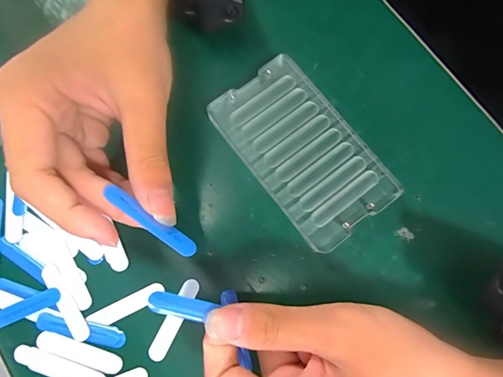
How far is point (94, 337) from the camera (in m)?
0.22
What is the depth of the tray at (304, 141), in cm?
24.2
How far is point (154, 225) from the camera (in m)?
0.17
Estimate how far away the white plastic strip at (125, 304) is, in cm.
22.4
